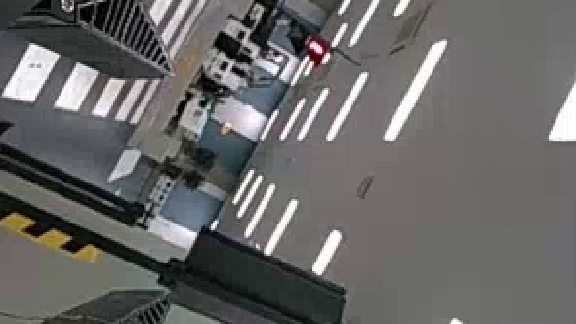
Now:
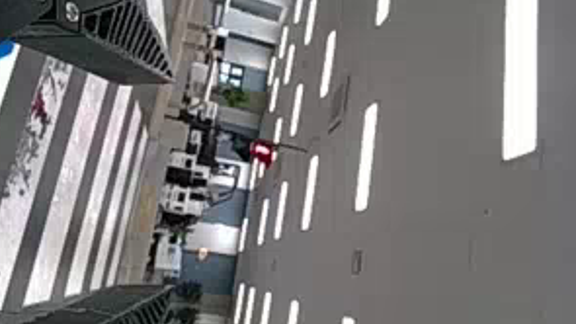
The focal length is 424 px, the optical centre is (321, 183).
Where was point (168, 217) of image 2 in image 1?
[205, 82]
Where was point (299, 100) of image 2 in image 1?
[371, 12]
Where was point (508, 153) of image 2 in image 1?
[556, 134]
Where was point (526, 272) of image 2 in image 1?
[519, 249]
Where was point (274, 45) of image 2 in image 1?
out of view
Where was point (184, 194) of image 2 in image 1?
[227, 64]
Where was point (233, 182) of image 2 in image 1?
[277, 71]
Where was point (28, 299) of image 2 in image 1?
[59, 102]
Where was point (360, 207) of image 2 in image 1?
[388, 137]
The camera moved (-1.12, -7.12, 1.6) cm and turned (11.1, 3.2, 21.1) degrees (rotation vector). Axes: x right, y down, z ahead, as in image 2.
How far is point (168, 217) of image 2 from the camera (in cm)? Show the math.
Same point in image 1: (205, 82)
Lens distortion: small
Without the rotation = (205, 82) rotated by (-11.1, -3.2, -21.1) degrees = (168, 216)
Disparity in y = 216 - 217 = -1 px, too small to triangulate
Estimated depth ≈ 959.3 cm
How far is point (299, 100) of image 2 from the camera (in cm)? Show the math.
Same point in image 1: (371, 12)
Lens distortion: small
Without the rotation = (371, 12) rotated by (-11.1, -3.2, -21.1) degrees = (299, 98)
Disparity in y = 98 - 100 = -2 px, too small to triangulate
Estimated depth ≈ 928.1 cm
